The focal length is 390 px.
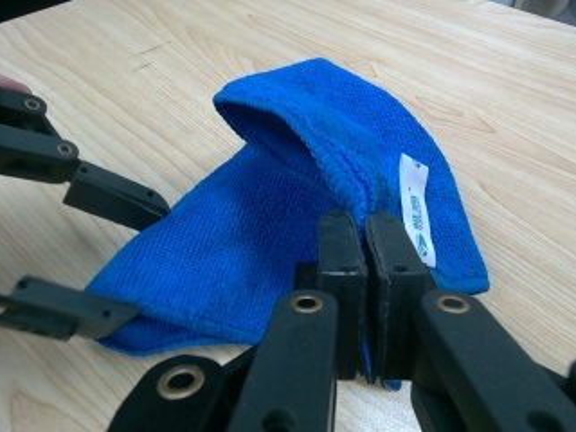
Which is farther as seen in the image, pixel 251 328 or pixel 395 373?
pixel 251 328

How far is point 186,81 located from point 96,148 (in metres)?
0.087

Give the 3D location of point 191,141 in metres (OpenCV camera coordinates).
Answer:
(-0.062, -0.049, 0.262)

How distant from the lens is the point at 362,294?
7.7 centimetres

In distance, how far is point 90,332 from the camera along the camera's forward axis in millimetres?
149

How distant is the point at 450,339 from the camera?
5.8 centimetres

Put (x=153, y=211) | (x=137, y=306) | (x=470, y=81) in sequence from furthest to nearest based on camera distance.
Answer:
(x=470, y=81) → (x=153, y=211) → (x=137, y=306)

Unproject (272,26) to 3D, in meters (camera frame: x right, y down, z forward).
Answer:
(-0.013, -0.174, 0.358)

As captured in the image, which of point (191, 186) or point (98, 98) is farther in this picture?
point (98, 98)

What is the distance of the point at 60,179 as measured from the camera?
170 millimetres

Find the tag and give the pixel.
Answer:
(413, 209)

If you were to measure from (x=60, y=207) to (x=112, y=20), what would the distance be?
238mm

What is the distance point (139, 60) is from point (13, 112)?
19.3 centimetres

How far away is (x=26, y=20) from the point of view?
391mm

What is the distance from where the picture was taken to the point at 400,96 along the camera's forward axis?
0.916ft

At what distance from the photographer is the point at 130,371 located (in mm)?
168

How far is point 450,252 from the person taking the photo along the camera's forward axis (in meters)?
0.178

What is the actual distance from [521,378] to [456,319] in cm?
1.5
